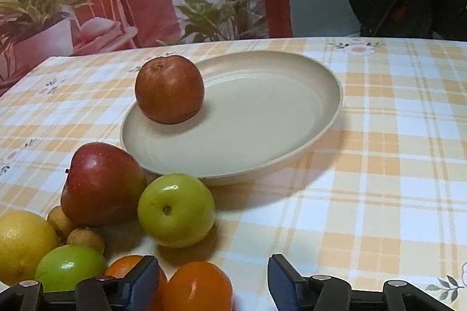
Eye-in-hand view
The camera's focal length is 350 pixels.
quick check: the red apple at (102, 184) or the brownish-red fruit at (170, 88) closer to cam?
=> That would be the red apple.
How wide is the green apple at (176, 209) where the fingers would close on it (inches)?
=> Around 1.9 inches, I'd say.
Can you estimate how wide the brownish-red fruit at (170, 88) actually is (inches)?
=> About 2.5 inches, judging by the image.
